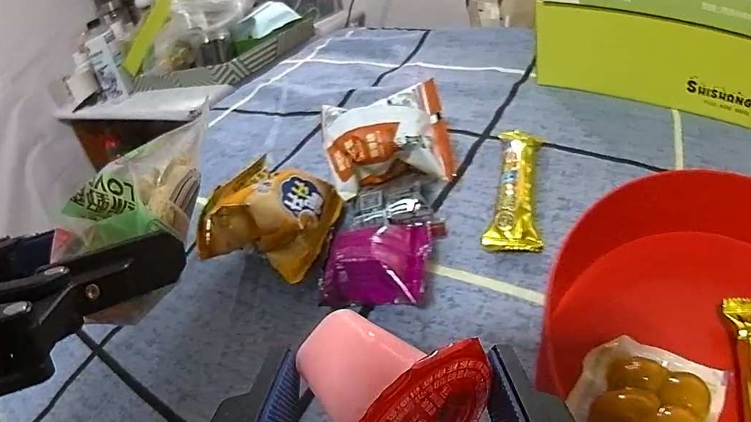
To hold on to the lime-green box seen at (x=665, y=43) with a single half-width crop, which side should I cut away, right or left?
left
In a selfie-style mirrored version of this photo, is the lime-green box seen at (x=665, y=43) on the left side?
yes
